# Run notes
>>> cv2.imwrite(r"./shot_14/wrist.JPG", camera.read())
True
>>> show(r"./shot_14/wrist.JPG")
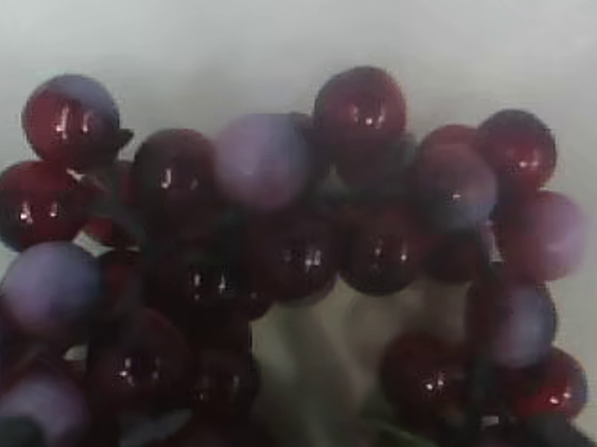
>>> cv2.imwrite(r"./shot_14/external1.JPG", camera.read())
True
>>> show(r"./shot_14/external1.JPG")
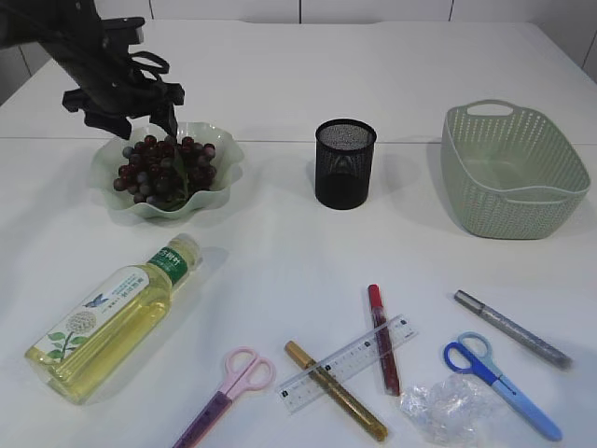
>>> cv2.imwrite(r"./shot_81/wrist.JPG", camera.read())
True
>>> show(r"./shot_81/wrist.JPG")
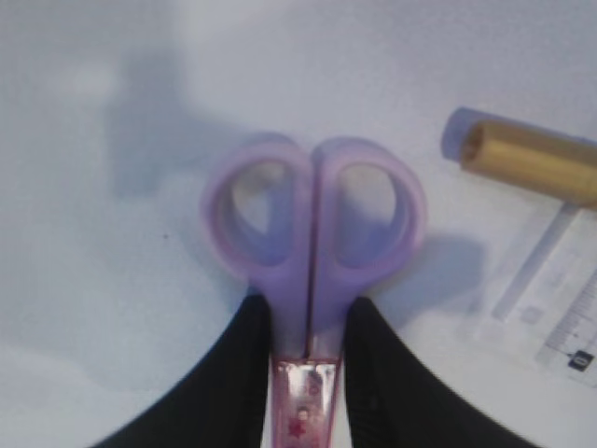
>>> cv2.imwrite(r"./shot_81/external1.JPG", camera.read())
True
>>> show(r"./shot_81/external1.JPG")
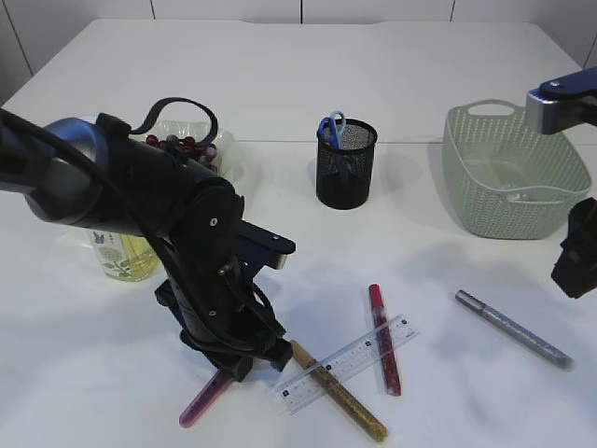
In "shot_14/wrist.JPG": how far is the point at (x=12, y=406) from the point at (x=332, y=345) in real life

Roughly 8.0 centimeters.

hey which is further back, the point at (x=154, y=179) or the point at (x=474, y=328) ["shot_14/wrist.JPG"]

That would be the point at (x=474, y=328).

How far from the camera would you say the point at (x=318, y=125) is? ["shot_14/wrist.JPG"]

Around 17.8 centimeters.

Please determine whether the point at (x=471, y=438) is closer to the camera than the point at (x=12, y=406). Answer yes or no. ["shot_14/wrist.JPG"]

No

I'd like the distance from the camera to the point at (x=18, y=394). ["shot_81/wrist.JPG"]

12.8 centimeters, roughly.

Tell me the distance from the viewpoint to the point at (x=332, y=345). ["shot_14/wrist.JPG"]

Around 21.5 centimeters.

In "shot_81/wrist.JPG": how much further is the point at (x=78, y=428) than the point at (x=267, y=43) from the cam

Close to 3.1 centimeters.

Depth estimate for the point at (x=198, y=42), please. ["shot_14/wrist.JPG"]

It's about 21.0 centimeters away.

